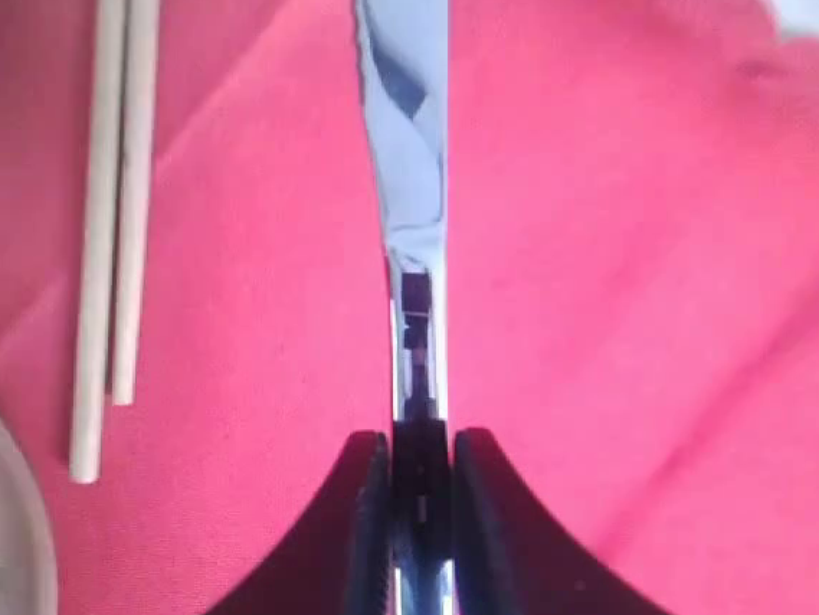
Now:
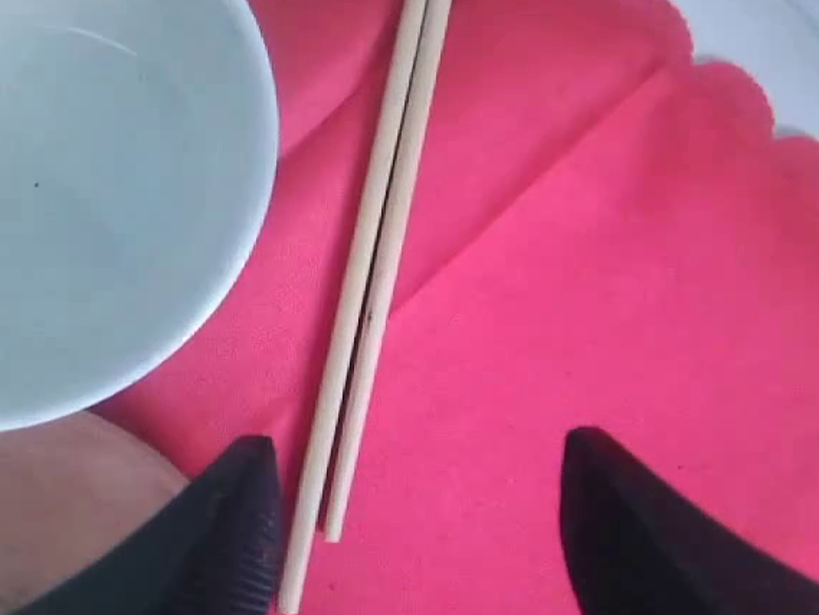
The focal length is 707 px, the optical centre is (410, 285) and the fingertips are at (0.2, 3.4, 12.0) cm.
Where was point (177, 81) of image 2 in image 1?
out of view
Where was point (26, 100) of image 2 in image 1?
out of view
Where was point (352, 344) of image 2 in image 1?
[115, 192]
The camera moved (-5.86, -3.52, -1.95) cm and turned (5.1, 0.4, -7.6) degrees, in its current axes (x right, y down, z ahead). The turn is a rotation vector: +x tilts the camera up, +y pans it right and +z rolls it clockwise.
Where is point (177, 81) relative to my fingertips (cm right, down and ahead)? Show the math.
In image 1: out of view, so can't triangulate
Depth ~ 19.7 cm
Right of the camera = (x - centre x) * depth / focal length = (177 - 410) * 19.7 / 707 = -6.5 cm
Down from the camera = (y - centre y) * depth / focal length = (81 - 285) * 19.7 / 707 = -5.7 cm
From the fingertips = (right, down, depth) - fingertips = (-6.5, -5.7, 19.7) - (0.2, 3.4, 12.0) = (-6.7, -9.1, 7.7) cm
If I closed now, would that point be between the fingertips? no
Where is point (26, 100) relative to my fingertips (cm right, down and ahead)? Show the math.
In image 1: out of view, so can't triangulate
Depth ~ 20.2 cm
Right of the camera ~ -10.8 cm
Down from the camera ~ -5.2 cm
From the fingertips = (right, down, depth) - fingertips = (-10.8, -5.2, 20.2) - (0.2, 3.4, 12.0) = (-11.0, -8.6, 8.2) cm
If I closed now, would that point be between the fingertips? no
